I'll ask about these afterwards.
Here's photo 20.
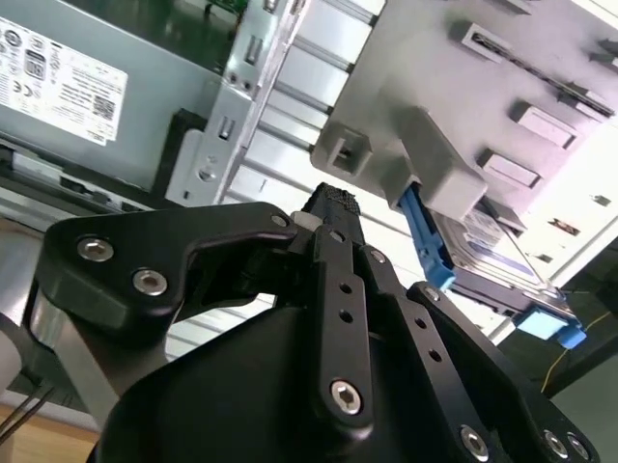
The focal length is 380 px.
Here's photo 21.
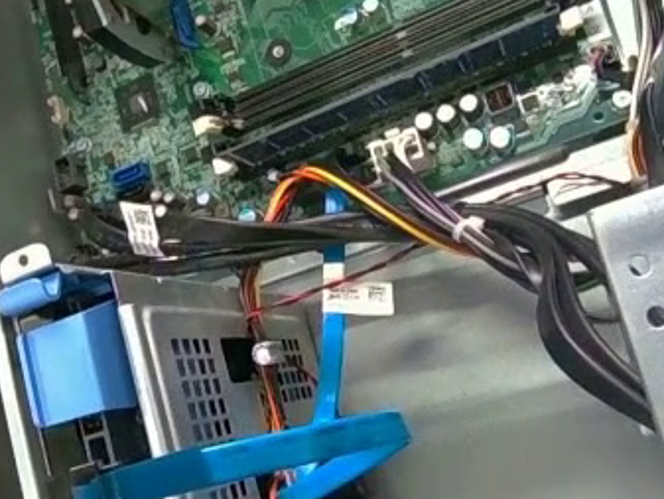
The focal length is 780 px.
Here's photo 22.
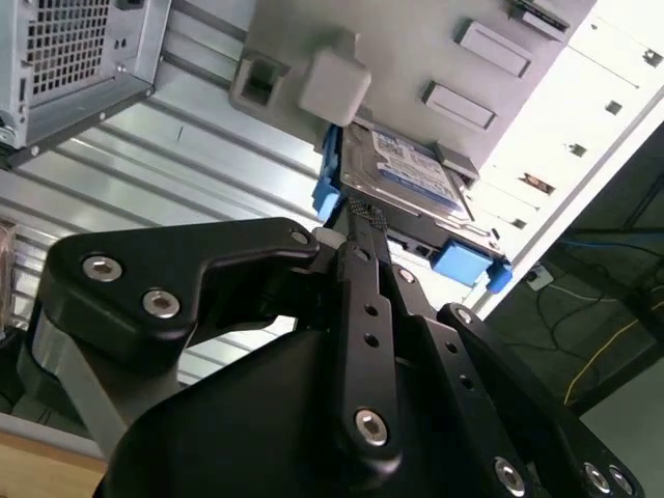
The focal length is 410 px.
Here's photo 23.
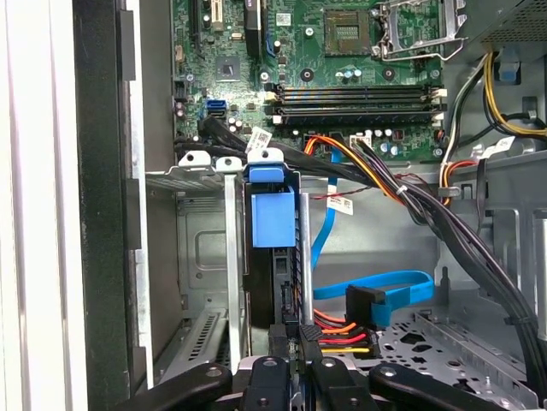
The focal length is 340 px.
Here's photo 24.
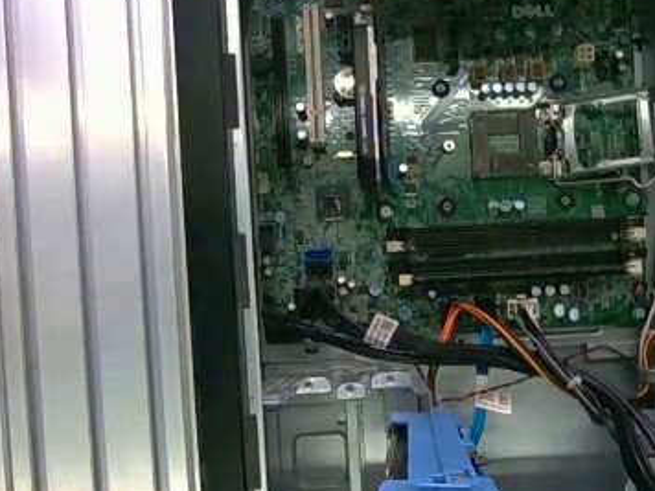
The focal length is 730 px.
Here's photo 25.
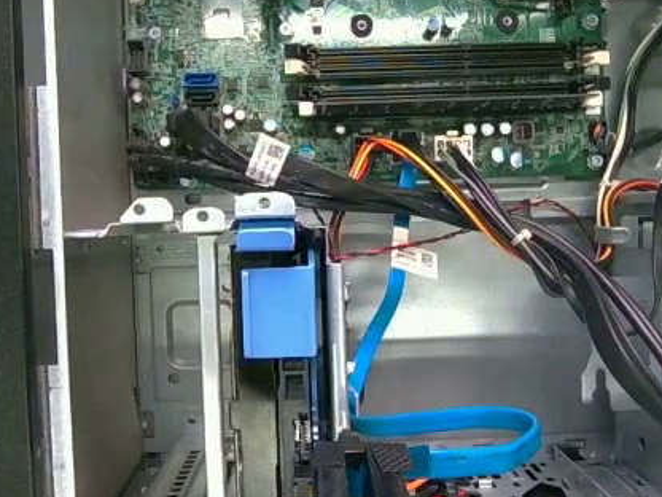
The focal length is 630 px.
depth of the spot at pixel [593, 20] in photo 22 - 30 centimetres.
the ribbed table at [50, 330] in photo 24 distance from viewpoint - 49 centimetres.
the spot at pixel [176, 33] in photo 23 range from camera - 30 centimetres.
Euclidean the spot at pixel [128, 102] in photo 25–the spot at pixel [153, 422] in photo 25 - 17 centimetres.
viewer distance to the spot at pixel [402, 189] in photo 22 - 24 centimetres.
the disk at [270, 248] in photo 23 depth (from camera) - 17 centimetres.
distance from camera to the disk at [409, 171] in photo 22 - 27 centimetres.
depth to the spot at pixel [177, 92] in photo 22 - 34 centimetres.
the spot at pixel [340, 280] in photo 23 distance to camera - 33 centimetres.
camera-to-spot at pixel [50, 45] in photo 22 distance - 21 centimetres.
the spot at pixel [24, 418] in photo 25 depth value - 17 centimetres.
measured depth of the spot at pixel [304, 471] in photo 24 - 47 centimetres.
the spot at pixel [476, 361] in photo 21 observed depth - 32 centimetres.
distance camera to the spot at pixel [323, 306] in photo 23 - 33 centimetres.
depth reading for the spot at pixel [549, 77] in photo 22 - 32 centimetres.
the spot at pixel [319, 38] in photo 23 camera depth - 31 centimetres.
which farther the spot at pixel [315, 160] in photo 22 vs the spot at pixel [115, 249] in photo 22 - The spot at pixel [315, 160] in photo 22.
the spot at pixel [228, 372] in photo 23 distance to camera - 10 centimetres.
